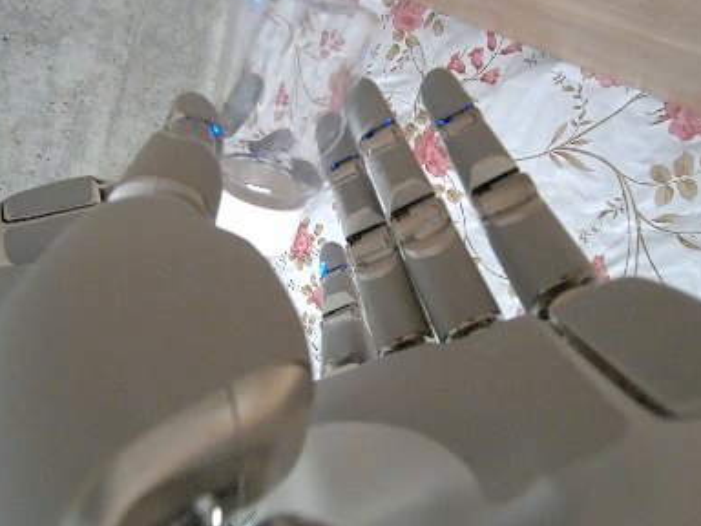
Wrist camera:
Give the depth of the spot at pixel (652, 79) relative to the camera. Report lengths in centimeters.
~38.9 cm.
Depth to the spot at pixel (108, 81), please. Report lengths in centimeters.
~73.3 cm.
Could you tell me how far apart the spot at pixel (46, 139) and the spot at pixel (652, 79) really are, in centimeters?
~90.1 cm.
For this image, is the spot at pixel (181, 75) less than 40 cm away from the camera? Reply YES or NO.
NO.
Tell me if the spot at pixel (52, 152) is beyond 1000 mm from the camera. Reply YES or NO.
NO.
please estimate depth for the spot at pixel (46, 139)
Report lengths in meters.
~0.711 m.
